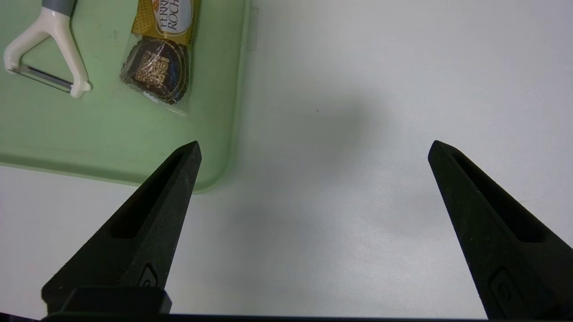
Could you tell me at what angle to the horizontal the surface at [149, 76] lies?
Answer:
22 degrees
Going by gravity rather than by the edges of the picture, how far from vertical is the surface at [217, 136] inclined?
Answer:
89 degrees
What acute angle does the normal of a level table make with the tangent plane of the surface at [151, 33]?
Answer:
80 degrees
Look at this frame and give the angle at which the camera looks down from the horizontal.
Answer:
81 degrees
